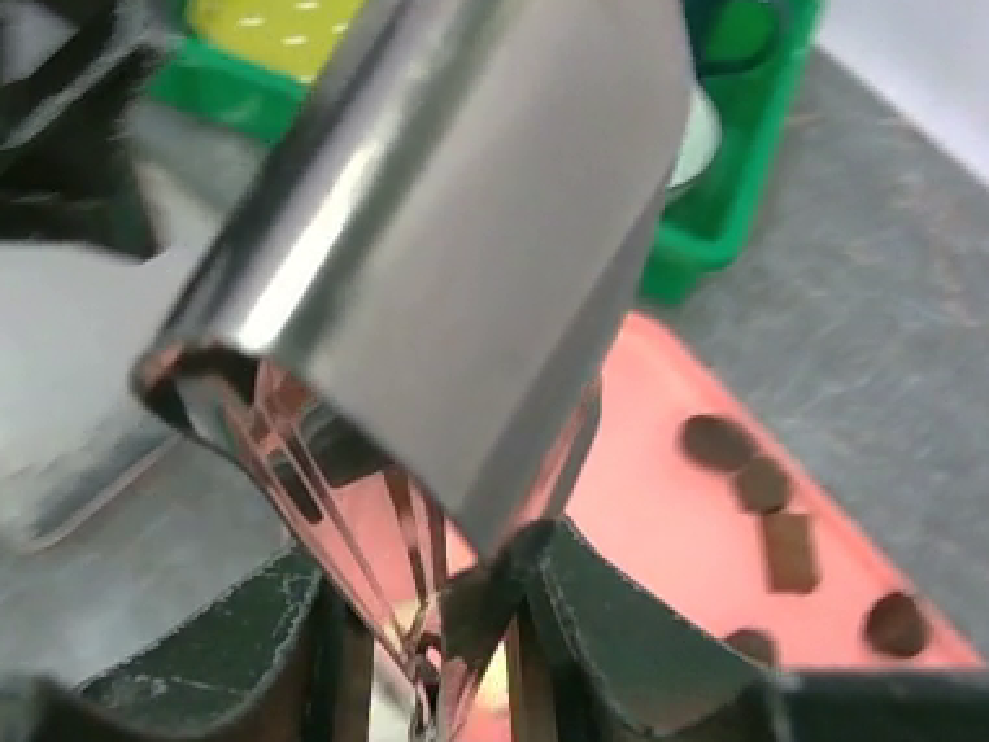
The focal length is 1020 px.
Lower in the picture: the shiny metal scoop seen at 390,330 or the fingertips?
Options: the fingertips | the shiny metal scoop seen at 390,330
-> the fingertips
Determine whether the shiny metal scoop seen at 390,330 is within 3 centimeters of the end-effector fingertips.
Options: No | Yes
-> No
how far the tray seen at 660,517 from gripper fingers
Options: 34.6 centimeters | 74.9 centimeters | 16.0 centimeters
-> 34.6 centimeters
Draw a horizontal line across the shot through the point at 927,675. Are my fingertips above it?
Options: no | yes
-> yes
